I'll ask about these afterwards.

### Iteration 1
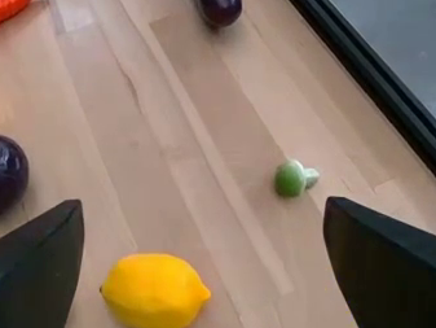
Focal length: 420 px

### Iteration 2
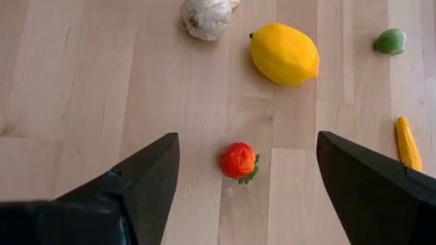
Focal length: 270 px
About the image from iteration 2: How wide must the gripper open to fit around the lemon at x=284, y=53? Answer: Around 2.4 inches across.
